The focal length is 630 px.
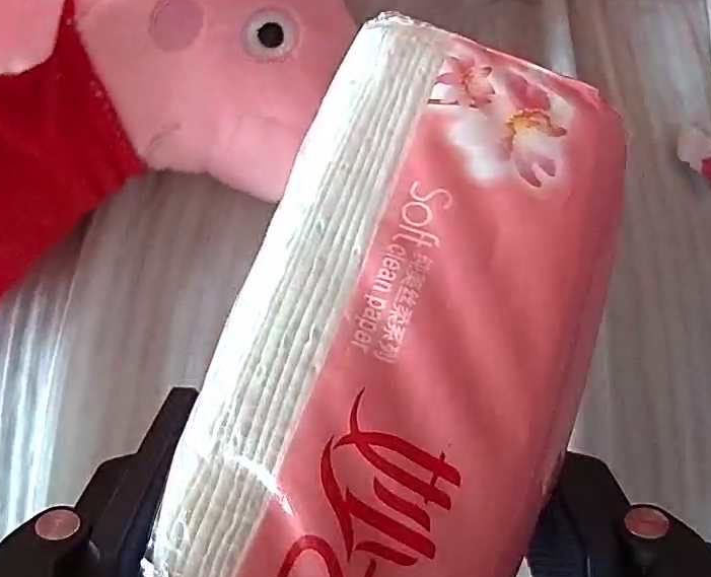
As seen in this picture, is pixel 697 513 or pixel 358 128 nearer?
pixel 358 128

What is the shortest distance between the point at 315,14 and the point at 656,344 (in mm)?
144

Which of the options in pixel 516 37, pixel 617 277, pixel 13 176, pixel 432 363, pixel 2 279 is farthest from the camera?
pixel 516 37

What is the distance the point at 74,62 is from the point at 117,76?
0.49 inches

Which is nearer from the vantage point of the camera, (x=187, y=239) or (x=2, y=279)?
(x=2, y=279)

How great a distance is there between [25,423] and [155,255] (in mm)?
71

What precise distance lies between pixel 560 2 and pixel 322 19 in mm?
115

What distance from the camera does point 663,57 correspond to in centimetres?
21.7

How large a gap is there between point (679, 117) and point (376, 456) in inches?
7.65

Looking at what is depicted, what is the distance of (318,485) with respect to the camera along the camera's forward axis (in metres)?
0.078

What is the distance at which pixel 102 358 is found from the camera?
186 mm

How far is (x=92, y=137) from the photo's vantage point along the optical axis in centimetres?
15.6

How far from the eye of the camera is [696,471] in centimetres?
16.8

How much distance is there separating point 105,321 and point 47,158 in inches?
2.35

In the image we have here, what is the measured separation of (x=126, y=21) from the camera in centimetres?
14.5

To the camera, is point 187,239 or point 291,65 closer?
point 291,65

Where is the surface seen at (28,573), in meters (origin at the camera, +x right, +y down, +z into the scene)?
(-0.041, 0.037, 0.066)

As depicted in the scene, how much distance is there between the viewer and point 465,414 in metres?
0.081

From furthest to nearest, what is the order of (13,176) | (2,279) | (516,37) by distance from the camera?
(516,37) > (2,279) > (13,176)

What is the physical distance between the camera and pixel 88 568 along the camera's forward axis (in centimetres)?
7.3

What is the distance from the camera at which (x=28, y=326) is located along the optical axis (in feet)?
0.625

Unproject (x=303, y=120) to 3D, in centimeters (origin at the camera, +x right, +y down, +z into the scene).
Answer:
(-1.5, -4.7, 17.1)

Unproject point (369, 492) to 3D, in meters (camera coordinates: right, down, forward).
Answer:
(0.002, 0.026, 0.078)
